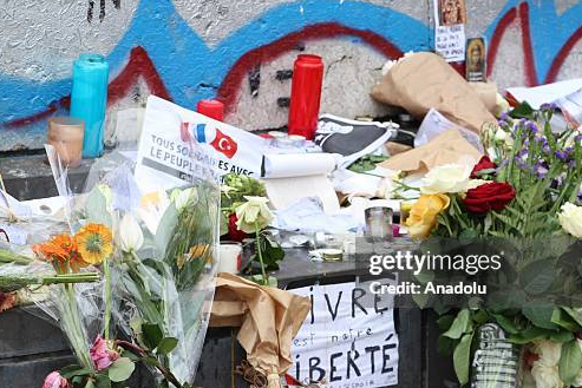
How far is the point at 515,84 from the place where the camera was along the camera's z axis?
6.88 metres

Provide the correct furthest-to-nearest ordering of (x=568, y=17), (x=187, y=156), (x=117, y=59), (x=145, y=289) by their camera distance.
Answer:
(x=568, y=17) → (x=117, y=59) → (x=187, y=156) → (x=145, y=289)

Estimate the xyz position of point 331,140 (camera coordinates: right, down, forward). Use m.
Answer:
(0.19, -0.25, 5.65)

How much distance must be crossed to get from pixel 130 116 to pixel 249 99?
833 millimetres

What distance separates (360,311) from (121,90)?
1.77 metres

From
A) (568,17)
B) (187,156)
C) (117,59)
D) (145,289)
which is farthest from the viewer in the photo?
(568,17)

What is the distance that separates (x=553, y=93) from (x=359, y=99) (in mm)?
1184

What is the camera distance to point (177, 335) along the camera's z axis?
358 cm

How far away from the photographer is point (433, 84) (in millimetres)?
6015

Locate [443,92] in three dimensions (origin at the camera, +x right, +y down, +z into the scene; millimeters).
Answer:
(747, -498, 5968)

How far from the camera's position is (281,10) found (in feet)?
19.1

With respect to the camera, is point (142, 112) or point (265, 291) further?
point (142, 112)

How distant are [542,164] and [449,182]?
1.25 feet

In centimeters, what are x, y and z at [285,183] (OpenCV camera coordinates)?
(-2, -4, 505)

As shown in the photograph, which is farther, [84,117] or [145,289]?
[84,117]

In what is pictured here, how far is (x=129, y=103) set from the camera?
548 centimetres

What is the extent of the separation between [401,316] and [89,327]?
50.8 inches

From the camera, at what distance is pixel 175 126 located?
485cm

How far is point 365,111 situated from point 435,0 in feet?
2.33

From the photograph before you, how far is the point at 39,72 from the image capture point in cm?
521

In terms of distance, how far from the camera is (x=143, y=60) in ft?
18.0

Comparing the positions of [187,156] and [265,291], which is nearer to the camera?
[265,291]

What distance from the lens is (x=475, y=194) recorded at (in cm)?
404
